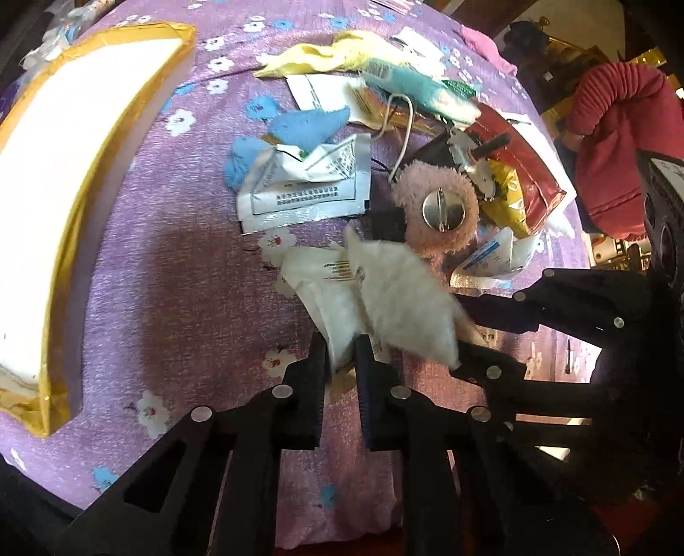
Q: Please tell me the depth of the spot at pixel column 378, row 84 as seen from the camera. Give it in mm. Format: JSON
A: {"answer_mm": 149}
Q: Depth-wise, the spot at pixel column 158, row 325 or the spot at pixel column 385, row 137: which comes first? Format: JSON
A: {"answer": "spot at pixel column 158, row 325"}
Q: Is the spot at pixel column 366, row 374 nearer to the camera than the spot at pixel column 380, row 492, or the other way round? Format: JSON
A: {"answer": "spot at pixel column 366, row 374"}
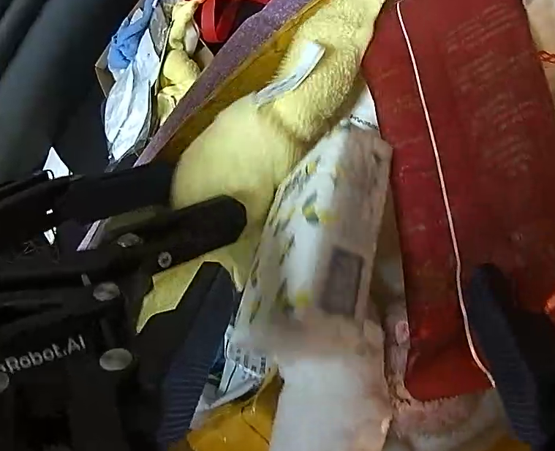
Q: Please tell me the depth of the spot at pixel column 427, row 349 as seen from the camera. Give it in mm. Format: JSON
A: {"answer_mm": 138}
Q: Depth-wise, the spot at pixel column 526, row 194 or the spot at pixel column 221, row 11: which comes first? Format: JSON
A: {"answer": "spot at pixel column 526, row 194"}
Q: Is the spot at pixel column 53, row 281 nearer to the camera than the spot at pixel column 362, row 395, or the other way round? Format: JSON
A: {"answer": "spot at pixel column 53, row 281"}
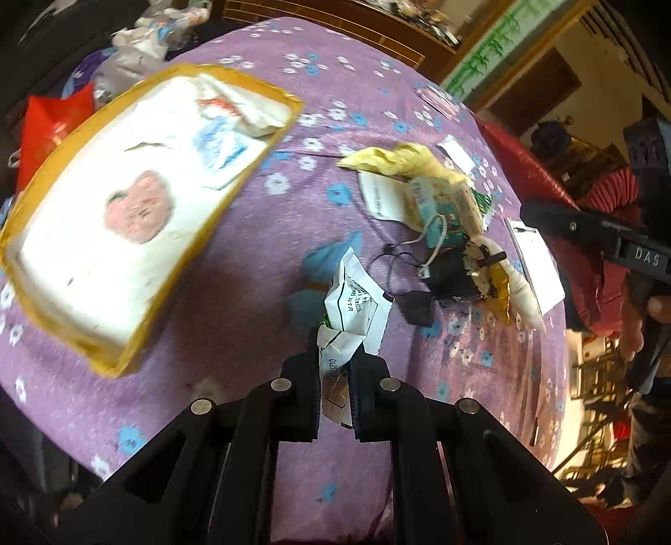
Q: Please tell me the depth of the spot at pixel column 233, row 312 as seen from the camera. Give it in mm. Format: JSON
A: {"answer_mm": 179}
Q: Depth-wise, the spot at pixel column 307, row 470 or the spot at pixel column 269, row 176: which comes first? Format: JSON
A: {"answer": "spot at pixel column 307, row 470"}
